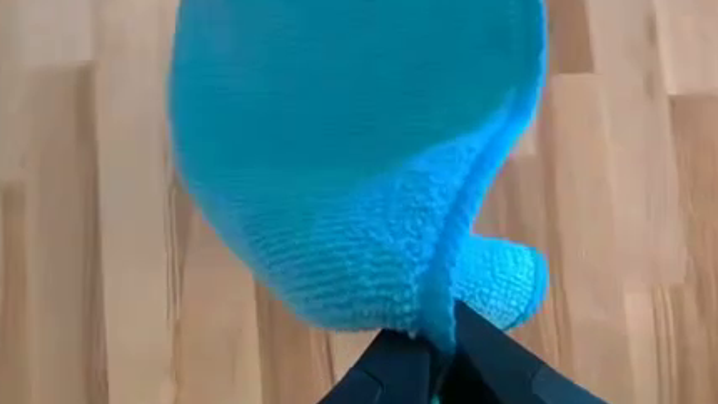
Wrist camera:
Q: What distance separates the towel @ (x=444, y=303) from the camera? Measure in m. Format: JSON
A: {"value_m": 0.090}
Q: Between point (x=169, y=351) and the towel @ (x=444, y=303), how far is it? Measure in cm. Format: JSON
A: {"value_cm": 26.8}
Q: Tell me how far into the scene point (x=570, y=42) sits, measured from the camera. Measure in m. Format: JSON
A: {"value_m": 0.341}
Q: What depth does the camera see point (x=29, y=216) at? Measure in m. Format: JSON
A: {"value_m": 0.327}
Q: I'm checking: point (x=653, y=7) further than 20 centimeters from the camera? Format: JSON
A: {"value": true}
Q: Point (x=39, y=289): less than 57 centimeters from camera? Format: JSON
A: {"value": true}
